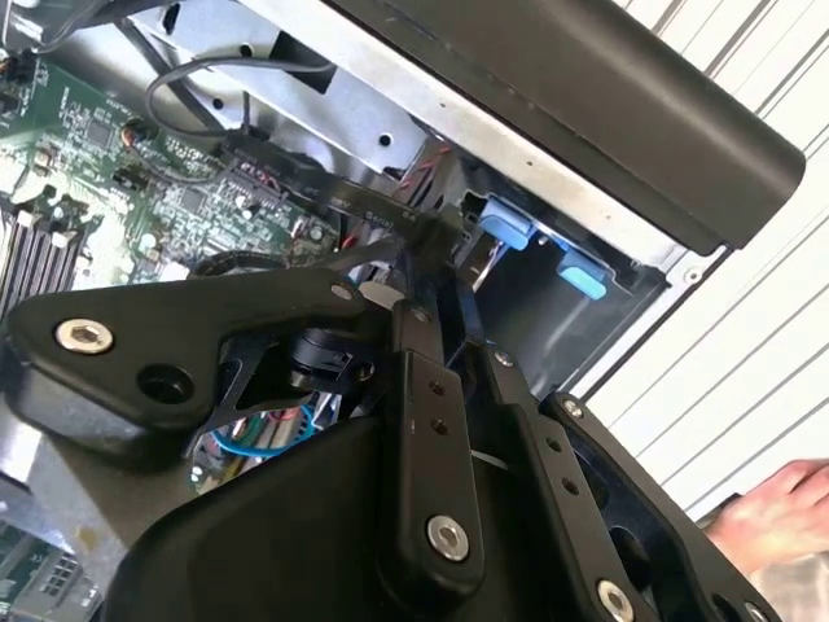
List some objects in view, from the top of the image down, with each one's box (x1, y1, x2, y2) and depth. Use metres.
- black cable: [32, 0, 110, 54], 0.159 m
- black cable: [115, 19, 223, 131], 0.266 m
- black cable: [145, 56, 332, 139], 0.196 m
- green circuit board: [0, 60, 337, 289], 0.289 m
- black cable: [120, 126, 238, 187], 0.272 m
- blue plastic latch: [478, 198, 535, 250], 0.157 m
- blue plastic latch: [557, 250, 608, 301], 0.162 m
- blue cable: [211, 404, 315, 459], 0.249 m

